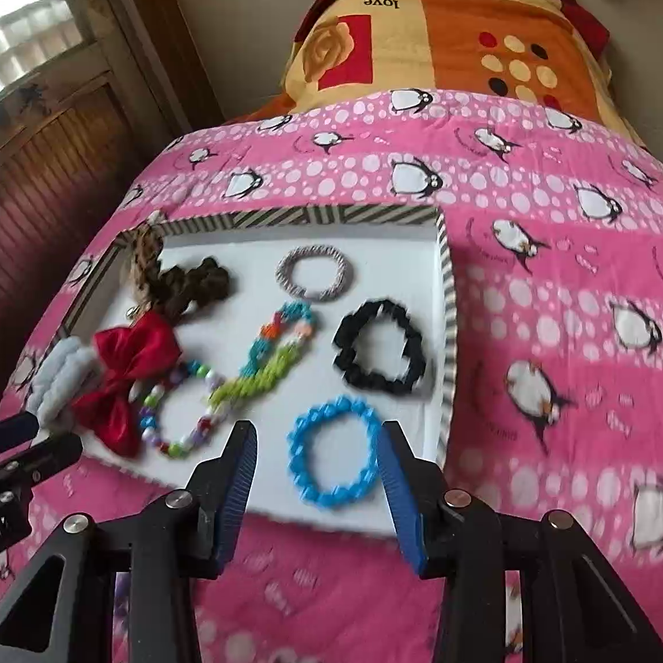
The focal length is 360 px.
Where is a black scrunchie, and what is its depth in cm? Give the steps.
Pixel: (366, 381)
Endpoints: (340, 348), (422, 346)
Apparent span = √((422 - 340)² + (348 - 346)²) = 82 px
True span ≈ 5.1 cm
Depth = focal length · true span / apparent span = 360 · 5.1 / 82 = 22.4 cm
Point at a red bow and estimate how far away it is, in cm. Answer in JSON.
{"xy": [146, 349], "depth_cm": 23.9}
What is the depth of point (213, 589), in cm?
16.5
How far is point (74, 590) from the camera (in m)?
0.044
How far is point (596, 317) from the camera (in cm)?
20.1
